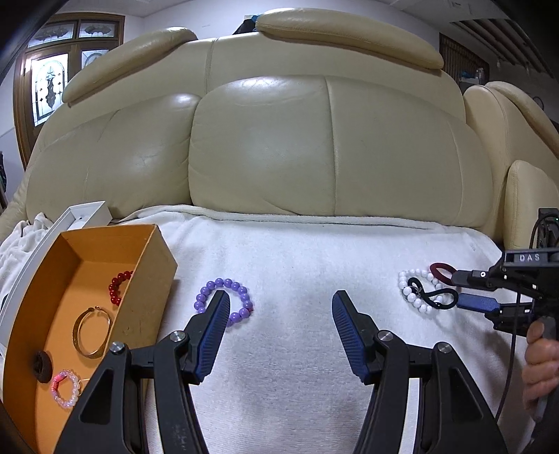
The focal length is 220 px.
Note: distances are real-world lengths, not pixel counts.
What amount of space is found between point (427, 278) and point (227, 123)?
1.231 feet

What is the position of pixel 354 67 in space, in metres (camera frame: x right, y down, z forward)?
(0.168, -0.384, 0.340)

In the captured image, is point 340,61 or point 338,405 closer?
point 338,405

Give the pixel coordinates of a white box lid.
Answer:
(70, 220)

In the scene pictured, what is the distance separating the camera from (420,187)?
11.56 inches

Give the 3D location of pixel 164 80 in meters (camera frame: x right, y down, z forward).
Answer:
(-0.283, -0.394, 0.363)

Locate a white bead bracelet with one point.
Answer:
(407, 292)

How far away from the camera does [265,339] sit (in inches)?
6.63

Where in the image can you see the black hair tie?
(433, 297)

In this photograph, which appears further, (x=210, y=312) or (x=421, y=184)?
(x=421, y=184)

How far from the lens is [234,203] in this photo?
0.323m

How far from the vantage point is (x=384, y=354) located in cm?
6.6

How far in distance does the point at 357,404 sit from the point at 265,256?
18.7 cm

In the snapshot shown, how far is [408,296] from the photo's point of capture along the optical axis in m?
0.194

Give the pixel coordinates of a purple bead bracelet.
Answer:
(241, 297)

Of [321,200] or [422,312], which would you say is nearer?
[422,312]

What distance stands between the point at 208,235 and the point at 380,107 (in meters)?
0.348

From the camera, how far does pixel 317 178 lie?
0.966ft

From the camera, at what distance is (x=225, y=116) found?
31.5 cm

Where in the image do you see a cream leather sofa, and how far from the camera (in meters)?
(262, 140), 0.300 meters

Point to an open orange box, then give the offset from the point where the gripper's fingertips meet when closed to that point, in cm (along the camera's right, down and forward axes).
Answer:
[147,297], offset (-11.3, 1.5, 2.4)

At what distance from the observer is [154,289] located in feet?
0.551

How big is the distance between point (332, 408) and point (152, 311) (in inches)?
6.65
